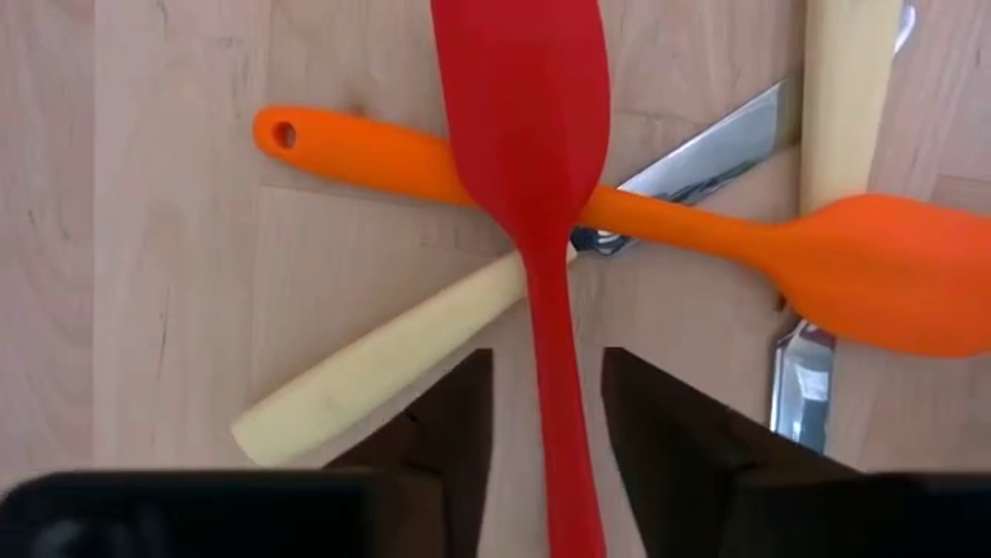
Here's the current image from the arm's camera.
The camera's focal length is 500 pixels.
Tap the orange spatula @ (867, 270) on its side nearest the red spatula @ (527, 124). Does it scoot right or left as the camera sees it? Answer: right
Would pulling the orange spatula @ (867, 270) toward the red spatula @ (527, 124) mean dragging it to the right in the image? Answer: no
